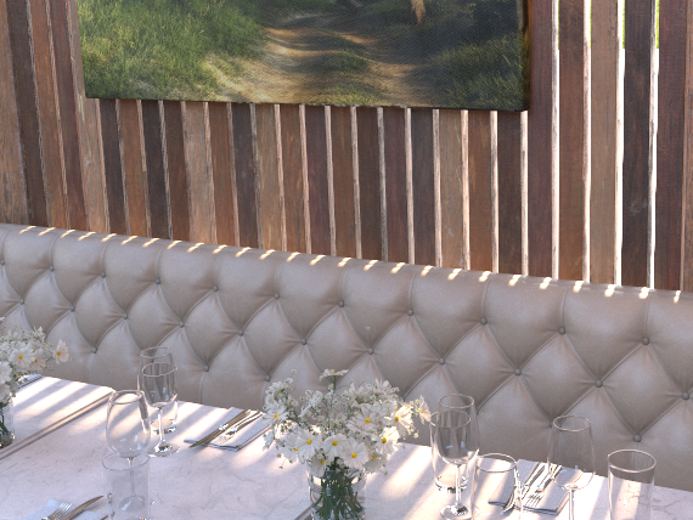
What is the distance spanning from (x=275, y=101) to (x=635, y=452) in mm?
1819

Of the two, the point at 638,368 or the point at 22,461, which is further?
the point at 638,368

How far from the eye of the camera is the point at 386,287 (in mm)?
3302

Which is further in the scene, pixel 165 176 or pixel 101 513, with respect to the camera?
pixel 165 176

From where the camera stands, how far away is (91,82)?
3824 millimetres

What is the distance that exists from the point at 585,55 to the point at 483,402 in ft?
3.46

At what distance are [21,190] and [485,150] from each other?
1932 mm

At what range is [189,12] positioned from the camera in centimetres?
355

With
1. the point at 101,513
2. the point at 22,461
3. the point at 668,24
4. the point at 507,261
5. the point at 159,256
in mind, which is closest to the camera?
the point at 101,513

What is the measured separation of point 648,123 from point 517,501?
1.48 meters

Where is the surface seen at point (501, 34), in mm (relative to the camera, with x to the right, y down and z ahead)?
(447, -651, 3056)

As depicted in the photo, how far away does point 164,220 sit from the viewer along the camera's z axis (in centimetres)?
392

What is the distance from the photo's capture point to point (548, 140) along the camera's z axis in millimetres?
3145

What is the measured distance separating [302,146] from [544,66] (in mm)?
887

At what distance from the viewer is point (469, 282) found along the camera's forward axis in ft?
10.5

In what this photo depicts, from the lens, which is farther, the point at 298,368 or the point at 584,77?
the point at 298,368

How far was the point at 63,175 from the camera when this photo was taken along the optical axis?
4114 millimetres

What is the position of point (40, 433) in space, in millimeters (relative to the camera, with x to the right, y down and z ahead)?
(-756, 427, 2739)

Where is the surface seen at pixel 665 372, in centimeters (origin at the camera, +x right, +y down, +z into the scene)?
(87, 31, 291)

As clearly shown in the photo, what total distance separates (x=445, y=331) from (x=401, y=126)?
26.1 inches

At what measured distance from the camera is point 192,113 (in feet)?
12.3

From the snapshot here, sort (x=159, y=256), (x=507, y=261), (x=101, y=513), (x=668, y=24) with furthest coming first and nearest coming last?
(x=159, y=256) → (x=507, y=261) → (x=668, y=24) → (x=101, y=513)

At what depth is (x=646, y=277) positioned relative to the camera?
3109mm
